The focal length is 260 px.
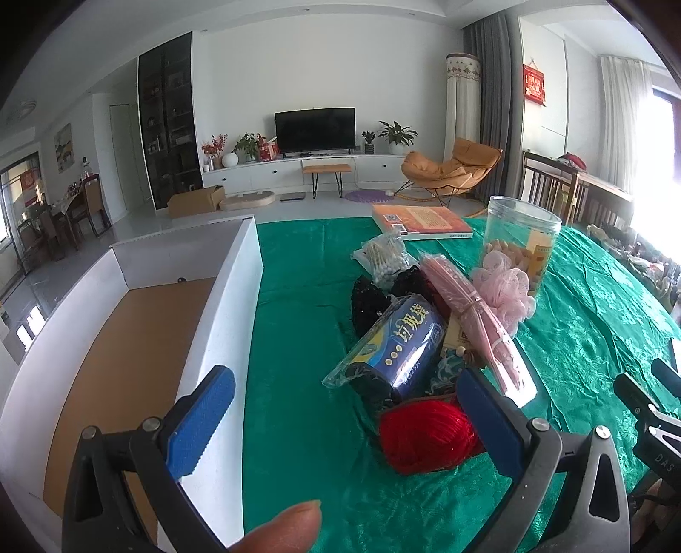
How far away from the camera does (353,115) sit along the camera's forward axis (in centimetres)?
229.2

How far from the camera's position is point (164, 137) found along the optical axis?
6.943ft

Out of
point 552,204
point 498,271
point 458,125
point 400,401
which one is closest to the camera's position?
point 400,401

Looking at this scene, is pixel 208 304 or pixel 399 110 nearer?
pixel 208 304

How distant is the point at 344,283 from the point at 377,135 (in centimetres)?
263.9

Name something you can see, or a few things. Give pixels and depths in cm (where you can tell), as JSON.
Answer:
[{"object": "green tablecloth", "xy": [298, 340], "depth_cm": 30.5}, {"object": "orange book", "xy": [422, 219], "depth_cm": 54.4}, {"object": "pink mesh puff", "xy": [507, 285]}, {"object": "pink packet", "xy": [473, 315], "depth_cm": 23.5}, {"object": "white open box", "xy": [230, 306], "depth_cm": 23.3}]

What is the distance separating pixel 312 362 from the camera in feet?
0.91

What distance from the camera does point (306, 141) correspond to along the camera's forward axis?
2438 millimetres

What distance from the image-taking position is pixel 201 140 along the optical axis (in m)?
2.26

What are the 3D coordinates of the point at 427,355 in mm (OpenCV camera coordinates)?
(76, 60, 228)

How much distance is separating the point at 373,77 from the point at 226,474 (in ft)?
10.04

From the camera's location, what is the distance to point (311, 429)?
0.21 meters

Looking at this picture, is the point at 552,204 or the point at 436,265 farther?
the point at 552,204

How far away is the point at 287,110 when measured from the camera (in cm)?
224.0

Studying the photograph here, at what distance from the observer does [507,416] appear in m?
0.07

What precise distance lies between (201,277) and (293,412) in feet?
1.01

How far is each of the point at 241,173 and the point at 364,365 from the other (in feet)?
9.31

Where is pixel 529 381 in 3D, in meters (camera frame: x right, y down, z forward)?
(0.177, 0.087, 0.194)
